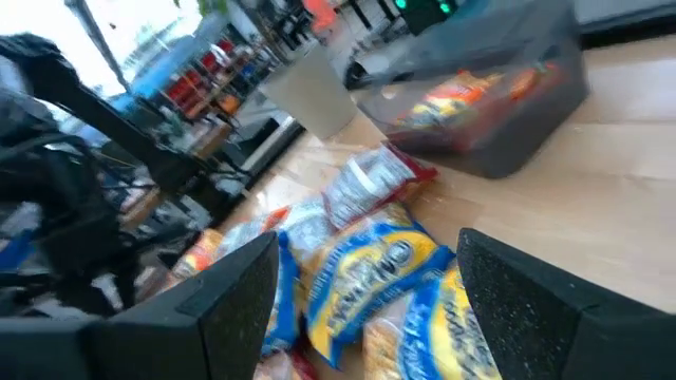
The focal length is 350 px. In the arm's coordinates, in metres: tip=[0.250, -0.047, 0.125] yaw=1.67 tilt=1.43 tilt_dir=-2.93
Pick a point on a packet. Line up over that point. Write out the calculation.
Packet: at (424, 337)
Where the gripper would land: below the picture
Offset right in the picture ≈ -0.032 m
Offset up in the picture ≈ 0.035 m
Picture right, in the arm's axes = (cos(yaw), sin(yaw)) = (cos(1.67), sin(1.67)) = (-0.099, 0.995)
Picture up, in the arm's axes = (-sin(yaw), cos(yaw)) = (-0.995, -0.099)
Move = offset right × picture right + offset up × picture up = -0.032 × (-0.099, 0.995) + 0.035 × (-0.995, -0.099) = (-0.032, -0.035) m
Target = tip + move = (0.250, -0.047) + (-0.032, -0.035) = (0.218, -0.082) m
Distance to move = √((-0.032)² + (-0.035)²) = 0.047 m
Lined up to begin with (within 0.02 m)? 0.047 ≥ 0.02, so no
